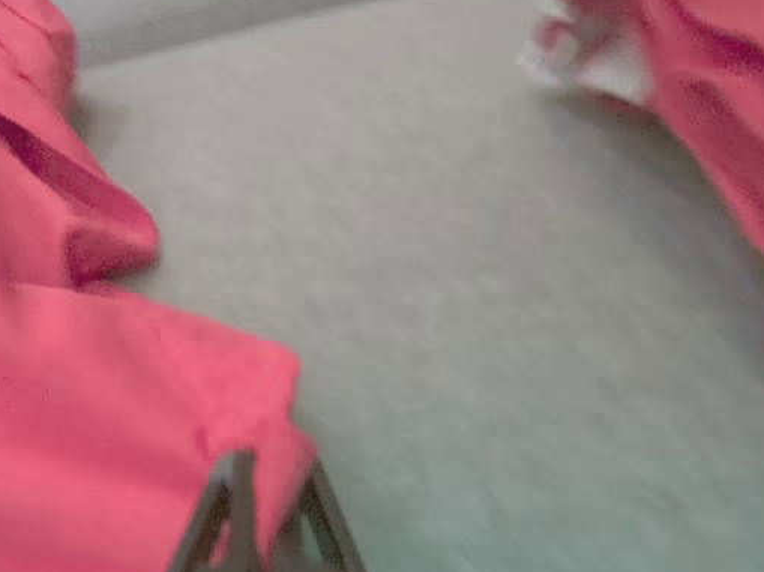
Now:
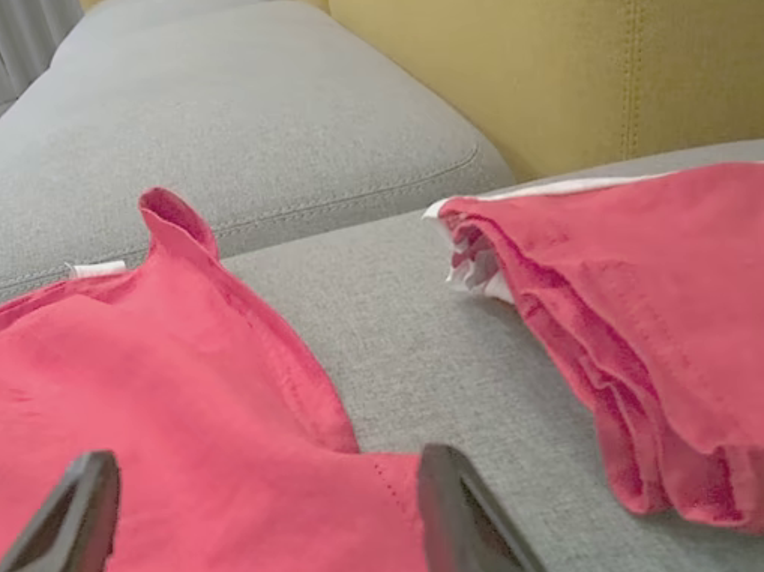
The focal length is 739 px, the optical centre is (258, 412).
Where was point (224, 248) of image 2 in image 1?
[210, 31]
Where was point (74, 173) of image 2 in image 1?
out of view
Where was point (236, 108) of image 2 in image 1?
out of view
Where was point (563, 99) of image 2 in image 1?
out of view
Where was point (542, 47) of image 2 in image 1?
out of view
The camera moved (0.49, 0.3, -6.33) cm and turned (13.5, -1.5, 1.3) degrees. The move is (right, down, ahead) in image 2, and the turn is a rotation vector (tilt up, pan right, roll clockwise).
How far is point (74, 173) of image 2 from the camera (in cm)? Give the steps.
In image 1: out of view, so can't triangulate
Depth ≈ 63.1 cm
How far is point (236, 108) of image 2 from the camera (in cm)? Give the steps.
In image 1: out of view, so can't triangulate
Depth ≈ 67.2 cm
